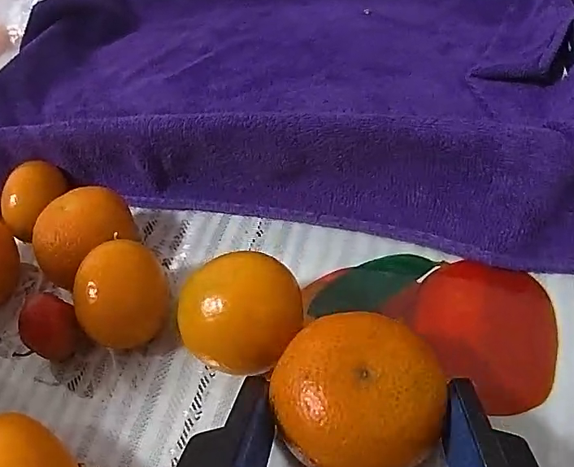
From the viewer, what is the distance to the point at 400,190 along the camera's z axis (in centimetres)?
15.4

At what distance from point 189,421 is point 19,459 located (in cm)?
5.0

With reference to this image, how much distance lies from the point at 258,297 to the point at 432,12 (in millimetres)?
233

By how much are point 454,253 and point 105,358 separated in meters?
0.118

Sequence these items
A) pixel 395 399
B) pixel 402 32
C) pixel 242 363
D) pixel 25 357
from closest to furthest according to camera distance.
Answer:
pixel 395 399, pixel 242 363, pixel 25 357, pixel 402 32

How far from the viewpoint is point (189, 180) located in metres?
0.184

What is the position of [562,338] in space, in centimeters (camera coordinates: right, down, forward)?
(7.8, 3.0, 12.5)

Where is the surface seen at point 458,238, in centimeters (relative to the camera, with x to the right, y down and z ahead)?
(5.3, 0.1, 15.0)

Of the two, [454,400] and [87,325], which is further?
[87,325]

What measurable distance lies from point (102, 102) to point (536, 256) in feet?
0.784

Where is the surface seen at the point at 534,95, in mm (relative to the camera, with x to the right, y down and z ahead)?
(104, -61, 191)

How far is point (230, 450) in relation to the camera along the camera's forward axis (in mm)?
84

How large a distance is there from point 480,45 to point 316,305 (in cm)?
17.7

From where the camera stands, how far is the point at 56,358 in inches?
5.87

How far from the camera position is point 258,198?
0.179 metres

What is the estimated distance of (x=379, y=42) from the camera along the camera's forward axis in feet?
0.844

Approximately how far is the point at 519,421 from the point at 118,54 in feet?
1.063

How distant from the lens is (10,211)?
0.614ft

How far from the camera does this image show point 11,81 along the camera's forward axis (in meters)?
0.277

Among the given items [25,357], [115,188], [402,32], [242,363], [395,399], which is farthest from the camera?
[402,32]

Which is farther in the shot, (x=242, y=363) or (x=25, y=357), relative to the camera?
(x=25, y=357)

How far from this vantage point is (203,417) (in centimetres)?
13.3
